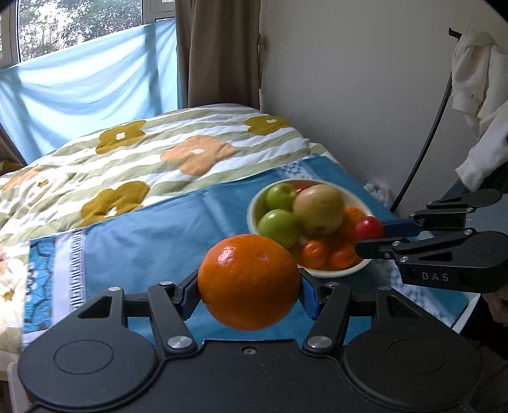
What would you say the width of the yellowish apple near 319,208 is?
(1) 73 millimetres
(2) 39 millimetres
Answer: 1
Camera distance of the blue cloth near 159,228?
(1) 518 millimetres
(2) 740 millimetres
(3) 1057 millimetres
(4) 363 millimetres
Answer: 4
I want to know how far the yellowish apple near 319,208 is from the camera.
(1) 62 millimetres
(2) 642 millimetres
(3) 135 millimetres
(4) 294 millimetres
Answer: 4
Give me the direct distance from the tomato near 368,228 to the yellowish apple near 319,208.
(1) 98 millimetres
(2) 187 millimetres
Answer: 1
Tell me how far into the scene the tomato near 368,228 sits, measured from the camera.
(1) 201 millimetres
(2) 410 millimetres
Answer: 1
